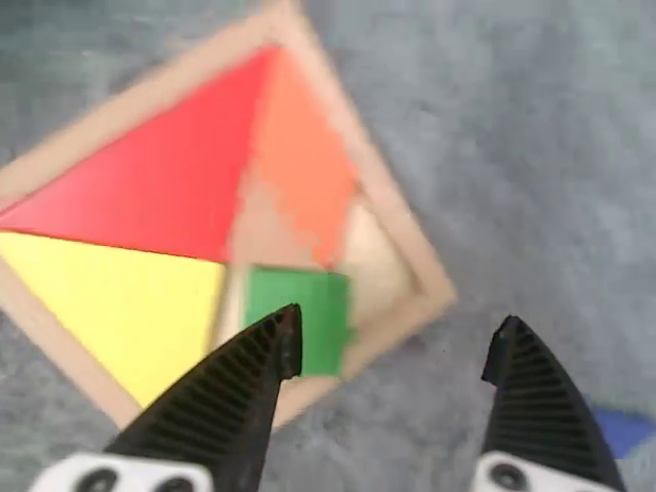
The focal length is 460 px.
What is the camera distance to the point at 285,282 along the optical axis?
0.511 ft

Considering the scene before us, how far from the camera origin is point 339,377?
17.1cm

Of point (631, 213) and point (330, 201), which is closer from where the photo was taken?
point (330, 201)

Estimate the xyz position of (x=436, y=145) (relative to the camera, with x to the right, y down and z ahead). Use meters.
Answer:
(0.036, -0.037, 0.170)

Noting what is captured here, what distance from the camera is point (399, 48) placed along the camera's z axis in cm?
16.0

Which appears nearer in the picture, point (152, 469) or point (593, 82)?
point (152, 469)

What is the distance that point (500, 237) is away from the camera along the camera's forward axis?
0.18 meters

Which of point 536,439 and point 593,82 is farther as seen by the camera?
point 593,82

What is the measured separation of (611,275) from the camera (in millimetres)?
200

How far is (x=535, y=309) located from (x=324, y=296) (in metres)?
0.10

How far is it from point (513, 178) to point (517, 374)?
0.10 metres

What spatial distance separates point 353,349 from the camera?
0.17m

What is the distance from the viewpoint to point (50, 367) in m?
0.15

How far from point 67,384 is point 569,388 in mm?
152

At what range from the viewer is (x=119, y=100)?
0.14m

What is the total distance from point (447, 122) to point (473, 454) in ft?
0.46

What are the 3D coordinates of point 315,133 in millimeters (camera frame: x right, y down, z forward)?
(-7, -37, 151)

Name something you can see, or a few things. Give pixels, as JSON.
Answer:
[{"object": "green square", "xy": [303, 308]}]
